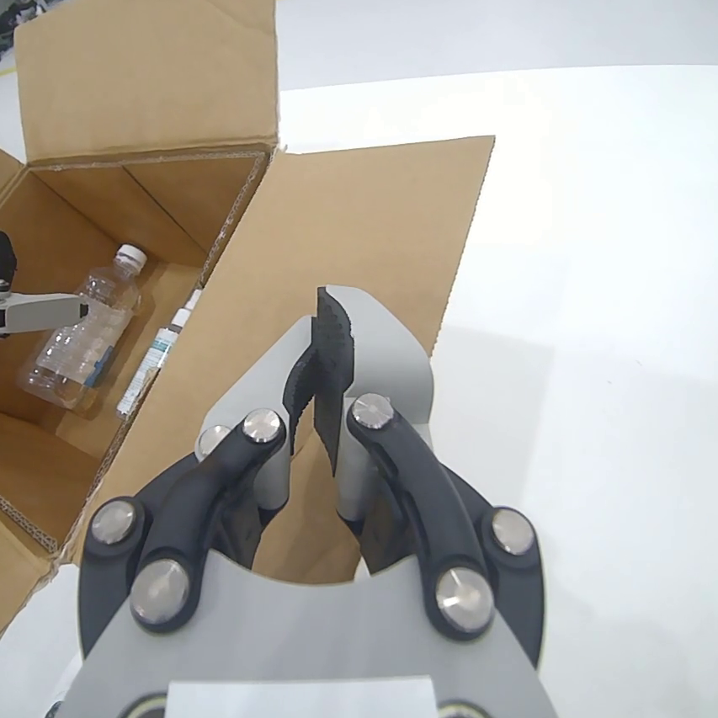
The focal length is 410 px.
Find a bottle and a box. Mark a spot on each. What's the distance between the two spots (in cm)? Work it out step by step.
Bottle: pixel (69, 366), depth ≈ 39.9 cm
Box: pixel (147, 85), depth ≈ 27.1 cm
Gap in the image plane ≈ 24.5 cm
Depth gap = 39.9 − 27.1 = 12.8 cm
Distance = √(gap in the image plane² + depth gap²) = √(24.5² + 12.8²) = 27.6 cm
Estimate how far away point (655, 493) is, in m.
0.22
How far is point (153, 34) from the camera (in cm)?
25.8
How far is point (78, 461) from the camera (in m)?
0.35
